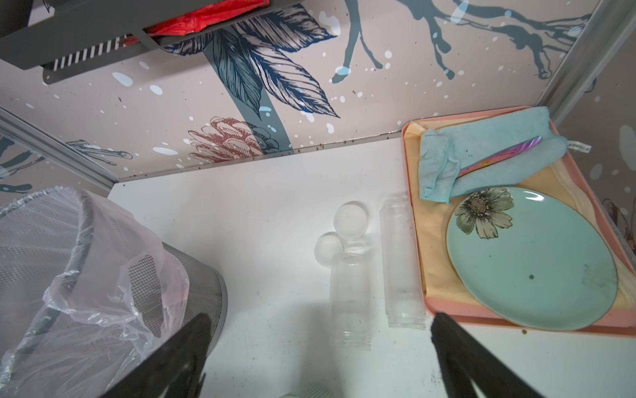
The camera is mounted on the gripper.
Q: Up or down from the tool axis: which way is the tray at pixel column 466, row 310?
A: Move the gripper down.
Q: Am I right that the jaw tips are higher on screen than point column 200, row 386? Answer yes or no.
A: Yes.
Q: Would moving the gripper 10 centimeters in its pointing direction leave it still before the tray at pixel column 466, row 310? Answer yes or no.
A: Yes.
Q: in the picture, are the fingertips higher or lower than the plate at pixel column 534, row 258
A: In the picture, the fingertips appear lower than the plate at pixel column 534, row 258.
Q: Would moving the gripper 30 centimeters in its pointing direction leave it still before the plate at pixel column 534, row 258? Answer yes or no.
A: No.
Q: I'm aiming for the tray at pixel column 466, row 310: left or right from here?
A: Right, I think.
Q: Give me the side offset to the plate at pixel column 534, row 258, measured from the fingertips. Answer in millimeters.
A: My estimate is 317 millimeters right.
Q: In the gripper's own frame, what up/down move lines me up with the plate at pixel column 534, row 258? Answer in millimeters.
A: Go 136 millimeters down.
